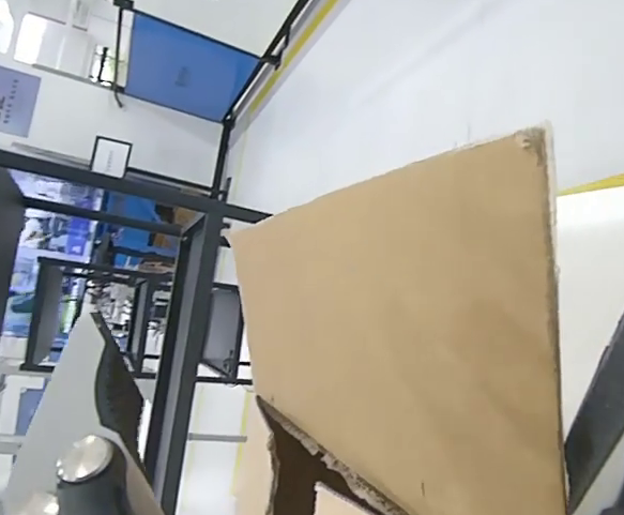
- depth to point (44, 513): 8.2 cm
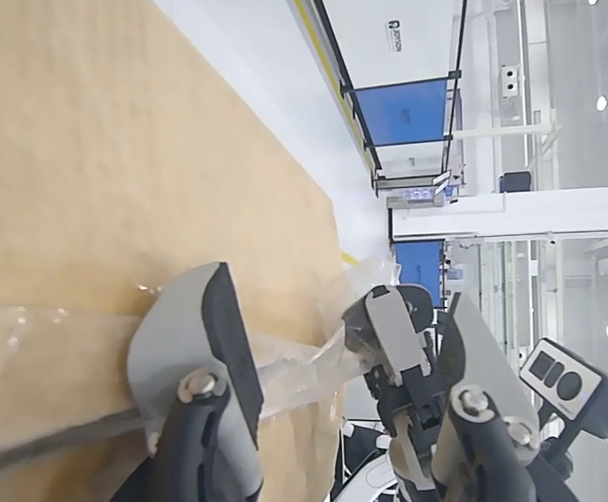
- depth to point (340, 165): 409.9 cm
